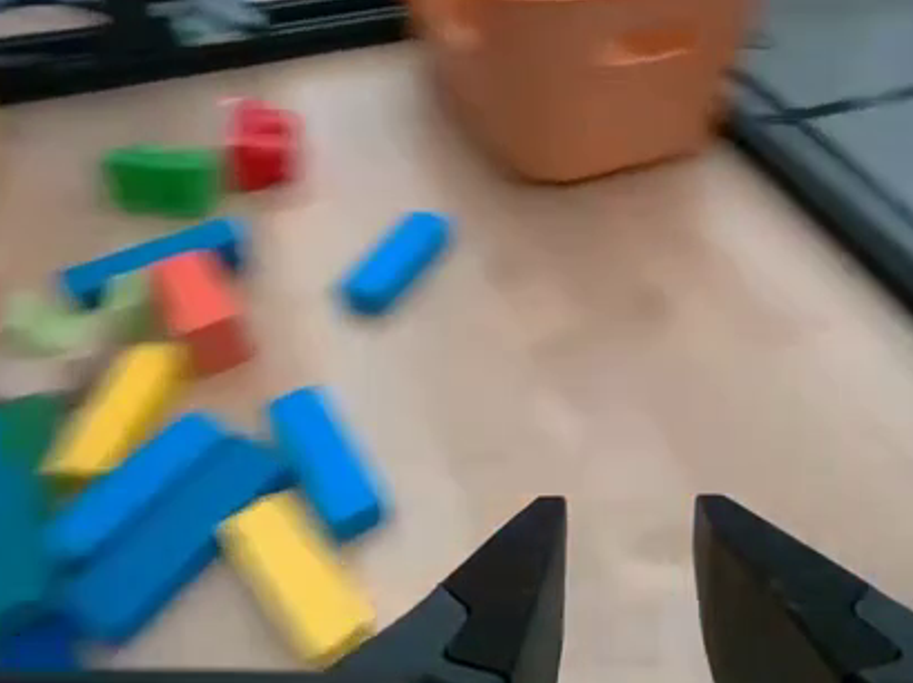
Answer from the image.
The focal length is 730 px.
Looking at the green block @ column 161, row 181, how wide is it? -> 3.8 cm.
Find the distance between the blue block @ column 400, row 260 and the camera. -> 38.8 cm.
